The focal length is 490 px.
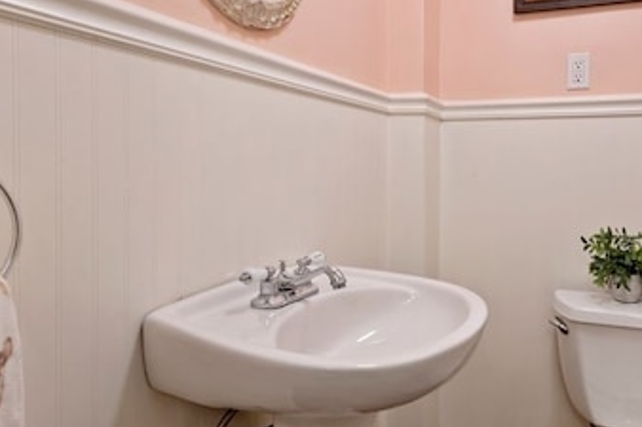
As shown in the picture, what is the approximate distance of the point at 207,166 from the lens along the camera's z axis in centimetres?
91

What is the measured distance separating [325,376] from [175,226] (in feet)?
1.21

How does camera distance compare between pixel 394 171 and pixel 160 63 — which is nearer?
pixel 160 63

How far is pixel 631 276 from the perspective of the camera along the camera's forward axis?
123 cm

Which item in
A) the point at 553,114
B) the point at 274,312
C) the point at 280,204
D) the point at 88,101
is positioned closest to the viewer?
the point at 88,101

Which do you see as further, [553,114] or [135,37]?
[553,114]

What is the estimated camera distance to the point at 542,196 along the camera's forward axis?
1446 millimetres

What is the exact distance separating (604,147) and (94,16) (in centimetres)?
133

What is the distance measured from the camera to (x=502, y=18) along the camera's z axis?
1.48 meters

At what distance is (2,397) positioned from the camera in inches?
21.8

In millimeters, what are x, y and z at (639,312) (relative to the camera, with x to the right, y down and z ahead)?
(846, 265, 1180)

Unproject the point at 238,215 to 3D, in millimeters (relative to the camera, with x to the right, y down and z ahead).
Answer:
(-145, -1, 984)

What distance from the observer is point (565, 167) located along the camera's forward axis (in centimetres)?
140

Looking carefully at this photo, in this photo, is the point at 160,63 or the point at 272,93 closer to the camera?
the point at 160,63

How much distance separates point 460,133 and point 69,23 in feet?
3.87

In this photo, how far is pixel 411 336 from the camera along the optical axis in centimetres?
102

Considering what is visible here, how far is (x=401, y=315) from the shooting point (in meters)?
1.06

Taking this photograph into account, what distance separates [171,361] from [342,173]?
2.21 ft

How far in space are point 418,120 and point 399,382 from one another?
0.97 m

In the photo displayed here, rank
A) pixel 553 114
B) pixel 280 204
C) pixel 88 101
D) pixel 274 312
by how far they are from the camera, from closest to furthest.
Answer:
1. pixel 88 101
2. pixel 274 312
3. pixel 280 204
4. pixel 553 114

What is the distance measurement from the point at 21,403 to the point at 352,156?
93 cm

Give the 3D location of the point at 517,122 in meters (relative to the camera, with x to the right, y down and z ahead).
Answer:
(0.64, -0.30, 1.47)

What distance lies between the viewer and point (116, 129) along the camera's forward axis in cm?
76
